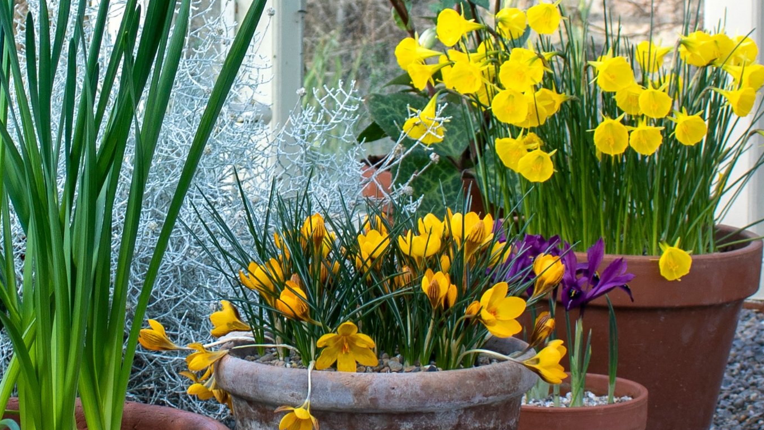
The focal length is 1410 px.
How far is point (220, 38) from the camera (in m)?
1.50
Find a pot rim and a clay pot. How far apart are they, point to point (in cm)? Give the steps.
Pot rim: at (376, 386), depth ≈ 100.0 cm
Clay pot: at (675, 348), depth ≈ 142.4 cm
Gap across the image ≈ 29.0 cm
Depth gap = 142.4 - 100.0 = 42.4 cm
Distance = sqrt(gap across the image^2 + depth gap^2) = sqrt(29.0^2 + 42.4^2) = 51.4 cm
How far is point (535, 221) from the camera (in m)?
1.51
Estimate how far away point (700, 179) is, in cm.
144.9
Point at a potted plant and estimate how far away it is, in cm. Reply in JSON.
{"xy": [373, 340], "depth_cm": 108.3}
